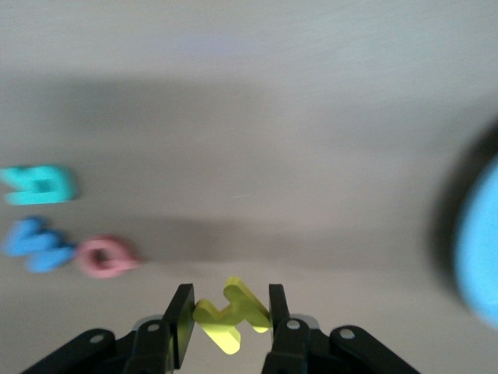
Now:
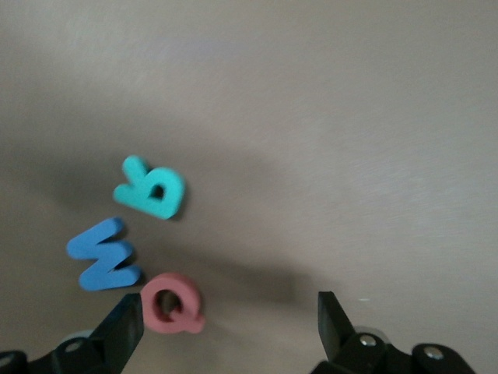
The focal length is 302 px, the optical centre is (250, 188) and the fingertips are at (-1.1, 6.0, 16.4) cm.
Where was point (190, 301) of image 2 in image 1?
[117, 250]
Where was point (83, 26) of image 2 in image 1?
out of view
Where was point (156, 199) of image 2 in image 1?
[45, 191]
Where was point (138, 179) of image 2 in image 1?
[19, 183]
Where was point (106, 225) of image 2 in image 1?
[18, 225]
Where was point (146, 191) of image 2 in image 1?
[31, 188]
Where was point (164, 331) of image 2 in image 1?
[109, 275]
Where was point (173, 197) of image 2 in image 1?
[57, 185]
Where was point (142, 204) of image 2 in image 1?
[36, 198]
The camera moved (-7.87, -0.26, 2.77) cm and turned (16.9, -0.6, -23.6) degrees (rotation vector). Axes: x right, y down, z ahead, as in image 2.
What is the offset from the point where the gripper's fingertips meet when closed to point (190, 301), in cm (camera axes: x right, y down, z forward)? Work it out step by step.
Match in image 1: (117, 250)
Lens distortion: small
Without the rotation = (117, 250) rotated by (-16.9, 0.6, 23.6) degrees = (76, 282)
Disparity in x = 76 - 190 = -114 px
Pixels from centre = 76 - 250 = -174 px
Depth = (focal length * move right - pixels from centre * move ahead) / disparity = (302 * (-7.87) - (-174) * 2.77) / (-114) = (-2376.74 - (-481.98)) / (-114) = -1894.76 / (-114) = 16.6 cm
Right of the camera = (x - centre x) * depth / focal length = (190 - 250) * 16.6 / 302 = -3.3 cm
Down from the camera = (y - centre y) * depth / focal length = (301 - 188) * 16.6 / 302 = 6.2 cm
From the fingertips = (right, down, depth) - fingertips = (-3.3, 6.2, 16.6) - (-1.1, 6.0, 16.4) = (-2.2, 0.2, 0.2) cm
Between the fingers? maybe
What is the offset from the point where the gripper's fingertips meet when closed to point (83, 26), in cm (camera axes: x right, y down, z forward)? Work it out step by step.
Match in image 1: out of view, so can't triangulate
Estimated depth: about 16.3 cm
Right of the camera: about -9.1 cm
Down from the camera: about -8.9 cm
From the fingertips = (right, down, depth) - fingertips = (-9.1, -8.9, 16.3) - (-1.1, 6.0, 16.4) = (-8.0, -14.9, -0.1) cm
Between the fingers? no
